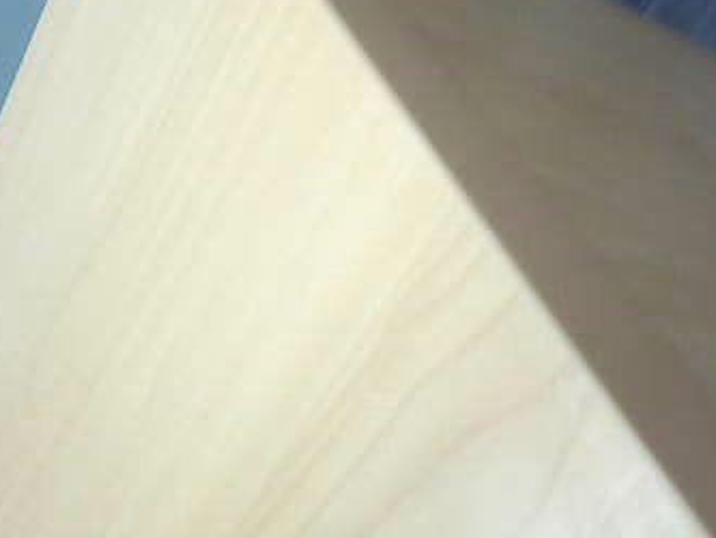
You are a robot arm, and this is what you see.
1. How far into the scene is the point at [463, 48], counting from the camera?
30.7 cm.
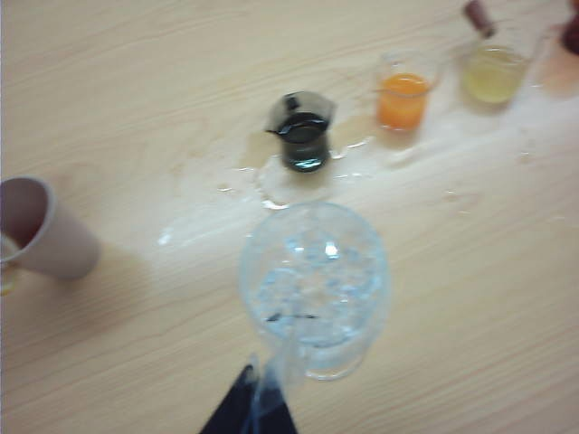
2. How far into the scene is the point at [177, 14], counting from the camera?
54.6 cm.
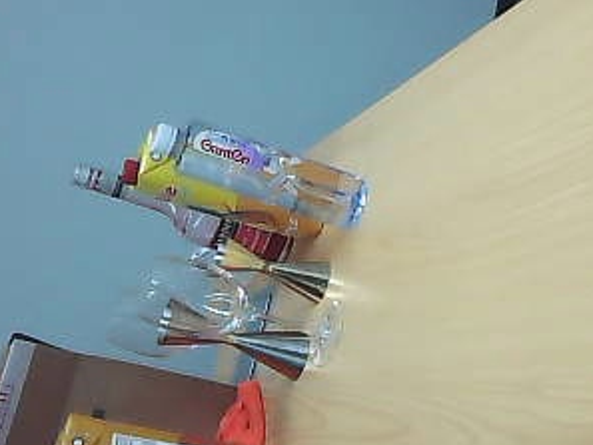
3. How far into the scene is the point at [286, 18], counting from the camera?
224.9 cm.
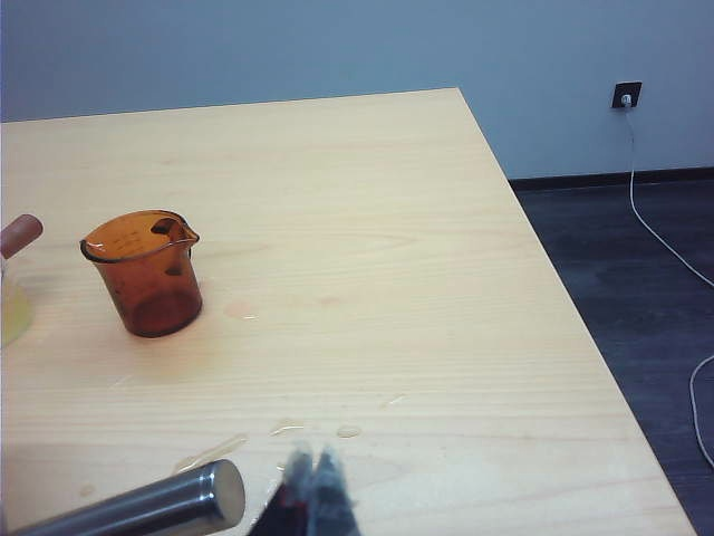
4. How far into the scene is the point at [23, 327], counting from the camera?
33.2 cm.
